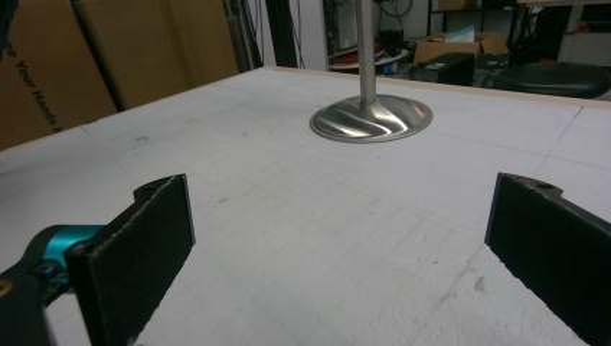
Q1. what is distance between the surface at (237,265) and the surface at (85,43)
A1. About 164.3 cm.

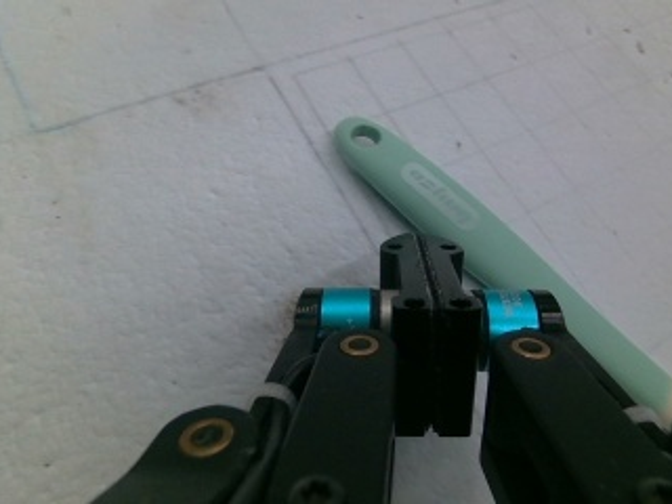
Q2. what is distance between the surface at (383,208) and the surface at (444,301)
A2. About 5.2 cm.

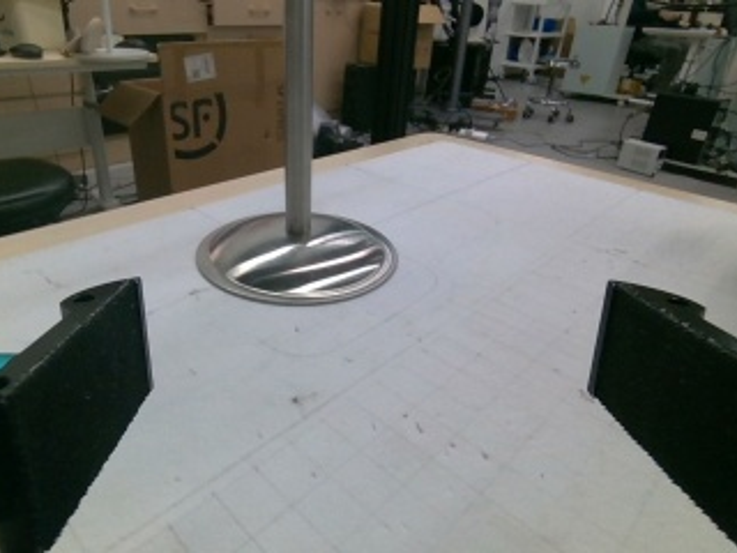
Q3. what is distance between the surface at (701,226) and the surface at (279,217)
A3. About 38.5 cm.

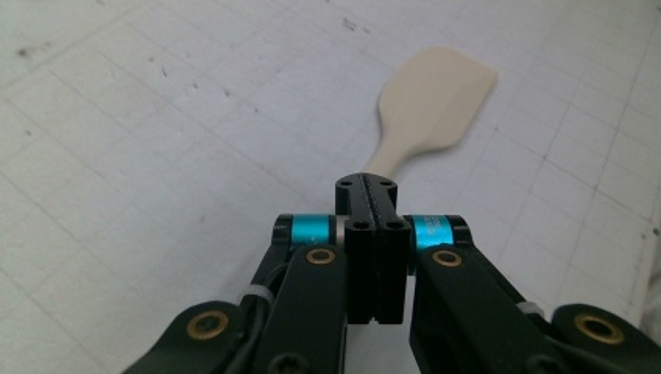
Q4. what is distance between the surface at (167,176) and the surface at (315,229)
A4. About 7.6 cm.

